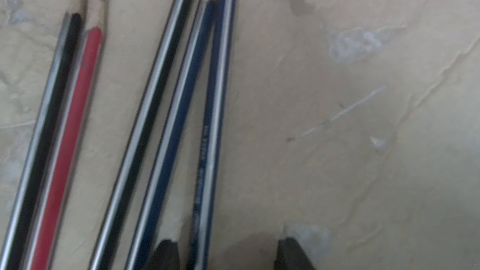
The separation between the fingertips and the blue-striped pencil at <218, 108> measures 0.048 m.
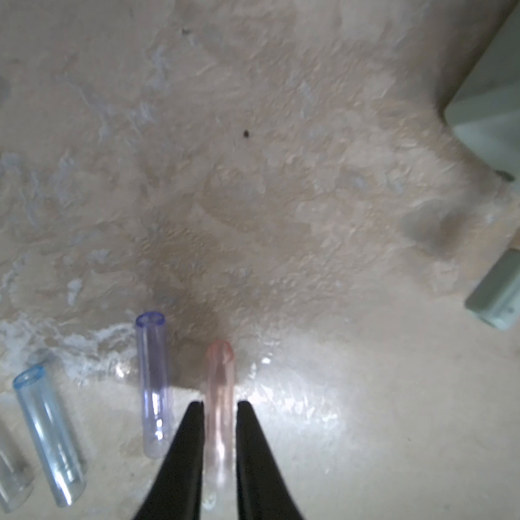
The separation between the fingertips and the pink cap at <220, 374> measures 0.012 m.
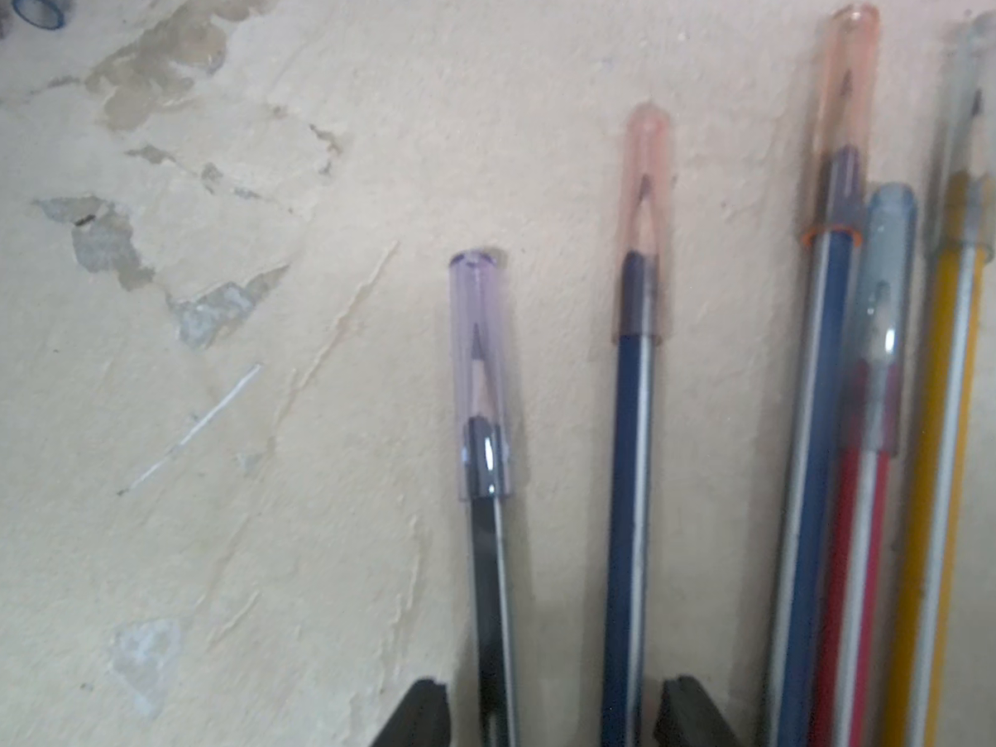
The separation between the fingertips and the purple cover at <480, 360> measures 0.065 m.
